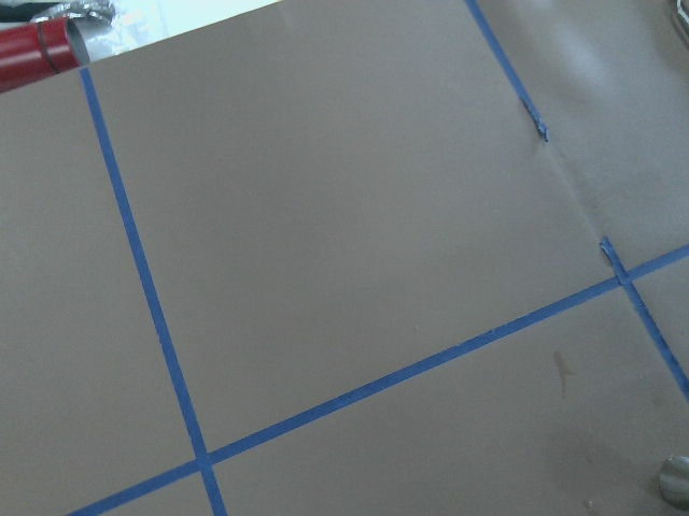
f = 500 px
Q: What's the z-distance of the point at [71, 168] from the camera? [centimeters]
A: Maybe 47.8 cm.
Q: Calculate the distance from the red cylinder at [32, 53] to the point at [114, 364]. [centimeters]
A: approx 33.7 cm
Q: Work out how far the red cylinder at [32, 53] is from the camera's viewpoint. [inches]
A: The camera is 20.1 in from the red cylinder at [32, 53].
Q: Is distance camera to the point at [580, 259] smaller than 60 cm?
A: Yes
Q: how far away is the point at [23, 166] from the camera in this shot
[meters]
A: Depth: 0.479 m.
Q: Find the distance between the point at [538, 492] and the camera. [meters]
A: Estimated at 0.407 m.
